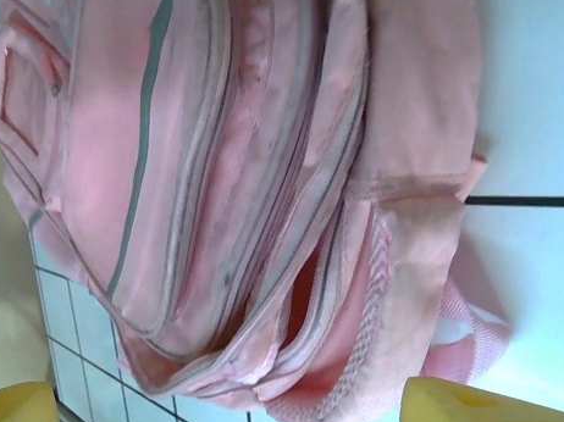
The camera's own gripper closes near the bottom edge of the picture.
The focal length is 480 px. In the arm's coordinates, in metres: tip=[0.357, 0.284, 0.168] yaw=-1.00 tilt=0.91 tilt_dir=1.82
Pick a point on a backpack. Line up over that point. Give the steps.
Backpack: at (311, 383)
Going straight down, the gripper lands at: (525, 256)
Gap right in the picture: about -0.060 m
Gap up in the picture: about -0.060 m
Picture right, in the arm's axes = (cos(yaw), sin(yaw)) = (cos(-1.00), sin(-1.00)) = (0.540, -0.841)
Picture up, in the arm's axes = (-sin(yaw), cos(yaw)) = (0.841, 0.540)
Move = gap right * picture right + gap up * picture up = -0.060 * (0.540, -0.841) + (-0.060) * (0.841, 0.540) = (-0.083, 0.018) m
Goal = tip + move = (0.357, 0.284) + (-0.083, 0.018) = (0.274, 0.302) m
Length of the move = sqrt((-0.083)^2 + 0.018^2) = 0.085 m
Lined up before the move (within 0.02 m)? 0.085 >= 0.02, so no
